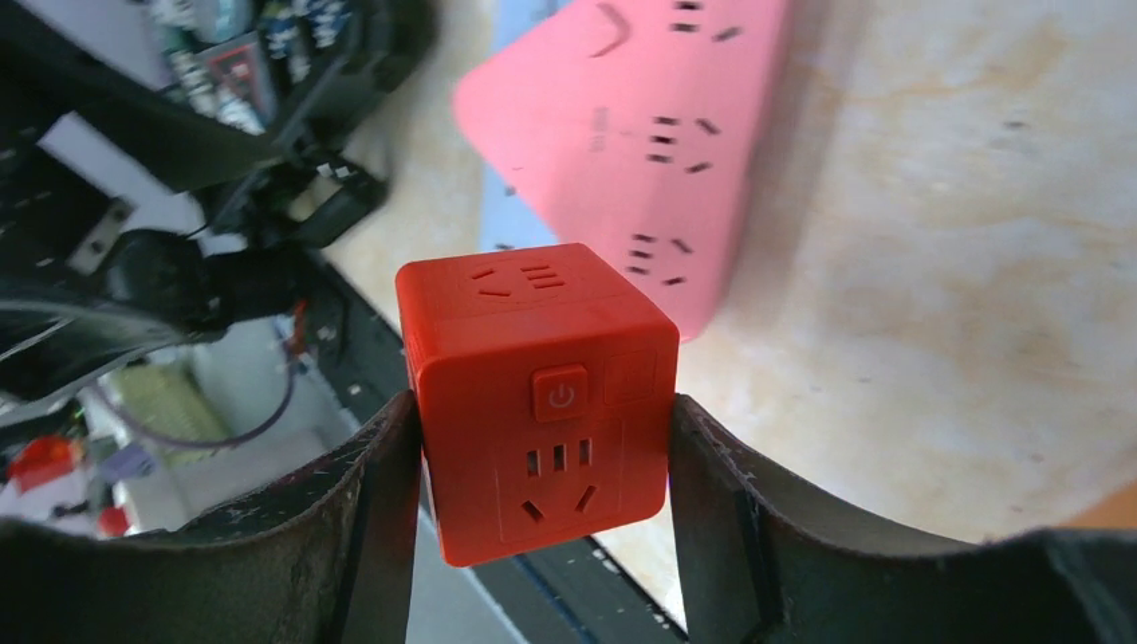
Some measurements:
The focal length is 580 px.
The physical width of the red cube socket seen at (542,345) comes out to 57 mm.
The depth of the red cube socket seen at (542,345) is 120 mm.
